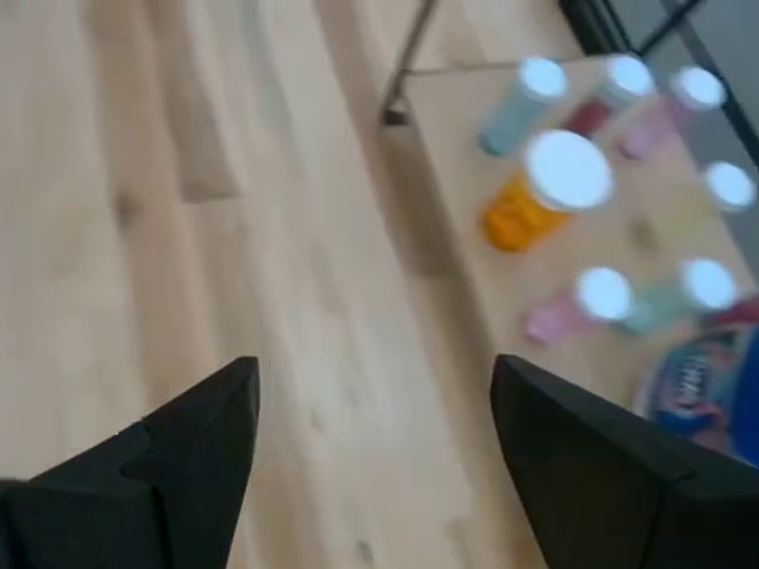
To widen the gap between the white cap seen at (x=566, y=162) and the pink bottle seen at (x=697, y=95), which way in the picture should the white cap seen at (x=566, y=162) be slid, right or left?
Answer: left
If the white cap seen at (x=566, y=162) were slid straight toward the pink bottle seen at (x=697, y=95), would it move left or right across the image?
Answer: right
